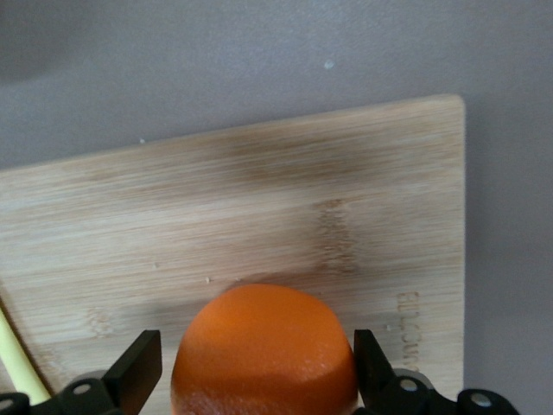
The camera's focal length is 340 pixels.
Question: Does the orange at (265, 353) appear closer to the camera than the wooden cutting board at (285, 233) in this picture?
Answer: yes

